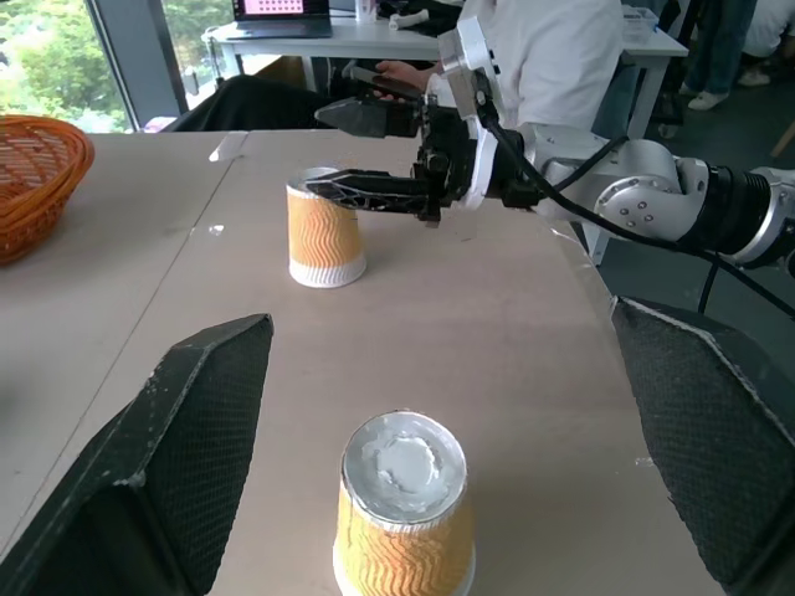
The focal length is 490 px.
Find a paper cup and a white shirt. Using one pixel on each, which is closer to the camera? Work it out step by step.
Paper cup: at (327, 257), depth ≈ 40.2 cm
White shirt: at (555, 49), depth ≈ 82.2 cm
Depths: 40.2 < 82.2
Closer: paper cup
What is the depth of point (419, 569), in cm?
20.0
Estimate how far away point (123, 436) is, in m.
0.062
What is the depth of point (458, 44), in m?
0.290
